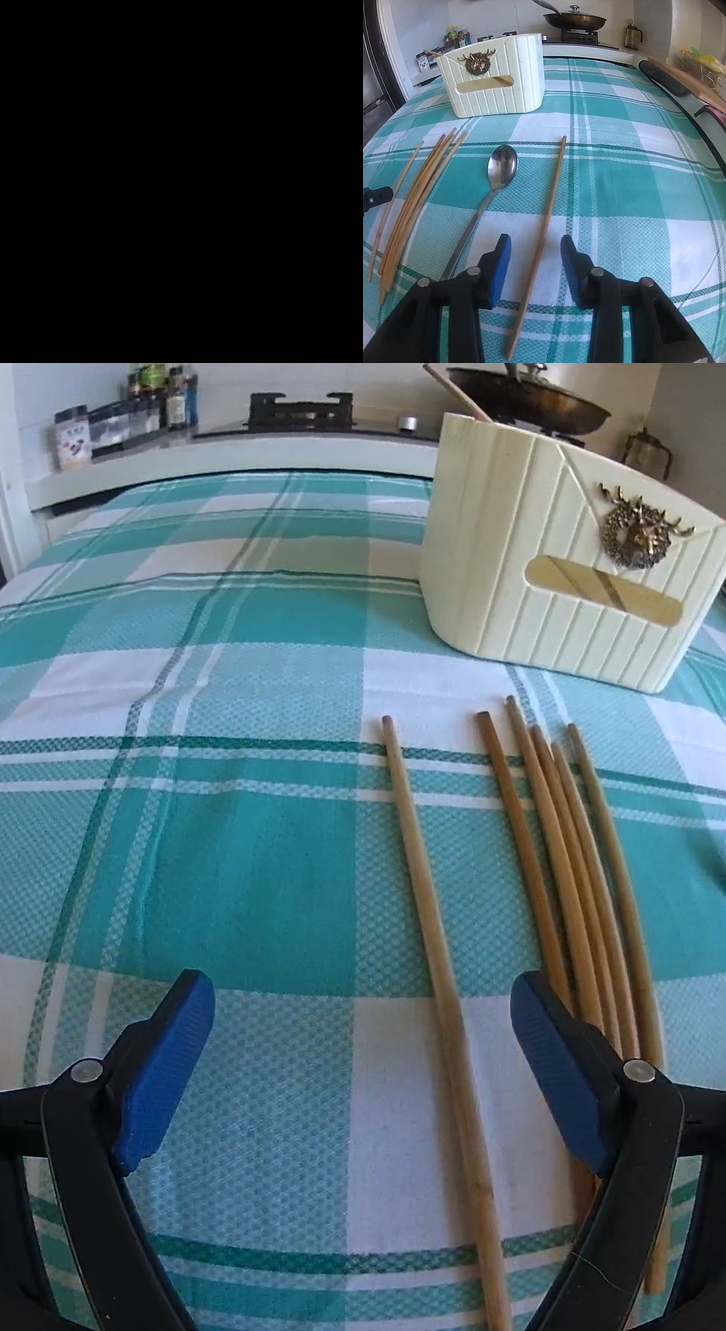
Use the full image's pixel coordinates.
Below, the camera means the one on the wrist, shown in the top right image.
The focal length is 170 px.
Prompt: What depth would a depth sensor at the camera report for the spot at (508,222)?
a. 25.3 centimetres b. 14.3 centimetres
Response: b

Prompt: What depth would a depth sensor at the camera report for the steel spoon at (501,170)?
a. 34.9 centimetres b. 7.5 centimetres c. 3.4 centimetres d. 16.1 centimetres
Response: d

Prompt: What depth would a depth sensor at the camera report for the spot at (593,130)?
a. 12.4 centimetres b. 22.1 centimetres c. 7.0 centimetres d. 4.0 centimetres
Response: b

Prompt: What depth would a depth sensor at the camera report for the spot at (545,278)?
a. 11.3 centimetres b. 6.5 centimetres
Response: a

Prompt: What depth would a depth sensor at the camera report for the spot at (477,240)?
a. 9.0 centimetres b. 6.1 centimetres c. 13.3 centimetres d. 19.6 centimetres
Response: c

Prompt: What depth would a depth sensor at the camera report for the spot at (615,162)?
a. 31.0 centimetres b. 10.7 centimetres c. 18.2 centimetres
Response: c

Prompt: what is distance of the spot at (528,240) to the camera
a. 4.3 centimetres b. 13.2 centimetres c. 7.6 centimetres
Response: b

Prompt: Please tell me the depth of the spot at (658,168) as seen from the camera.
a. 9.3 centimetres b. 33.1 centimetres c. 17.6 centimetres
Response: c

